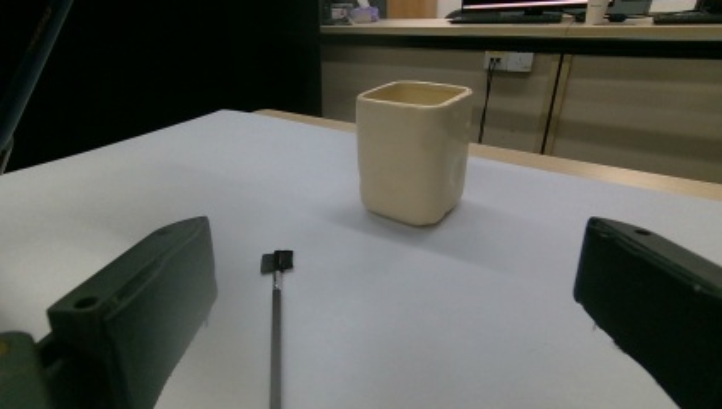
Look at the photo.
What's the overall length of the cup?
139 millimeters

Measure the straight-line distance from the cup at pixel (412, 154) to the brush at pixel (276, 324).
161 millimeters

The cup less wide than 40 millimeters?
No

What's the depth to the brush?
238 millimeters

